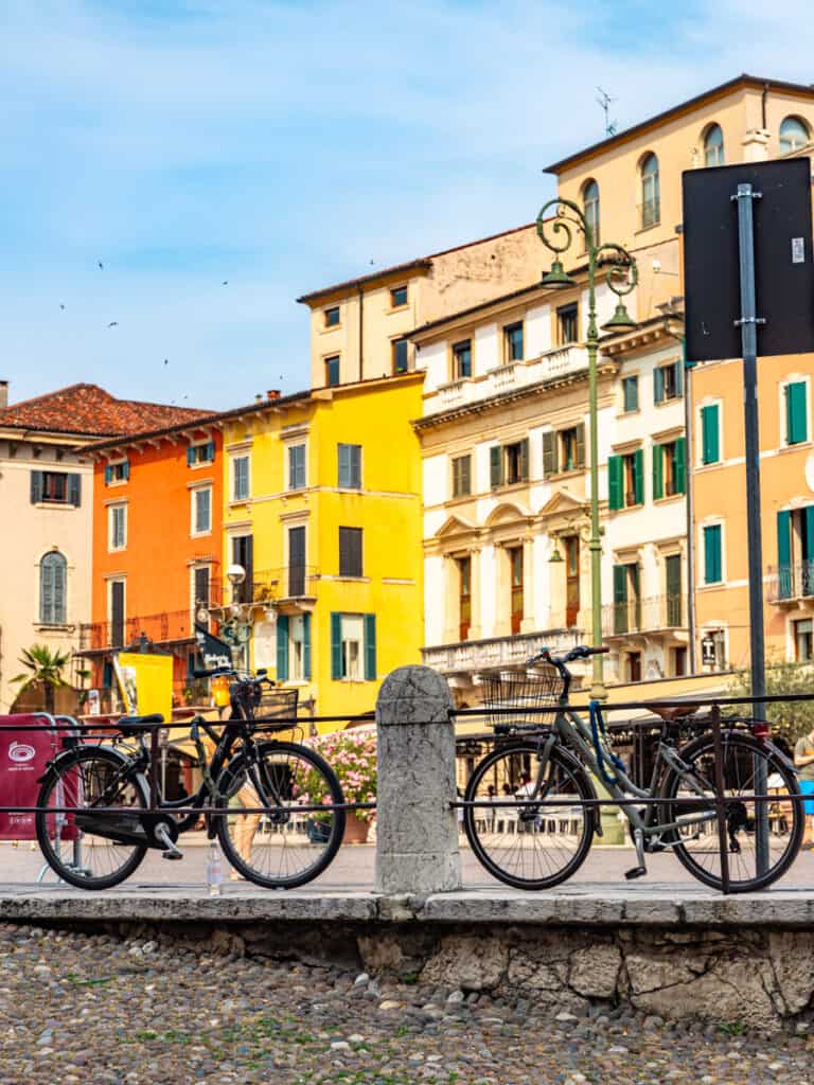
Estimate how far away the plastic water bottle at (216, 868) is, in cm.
1139.1
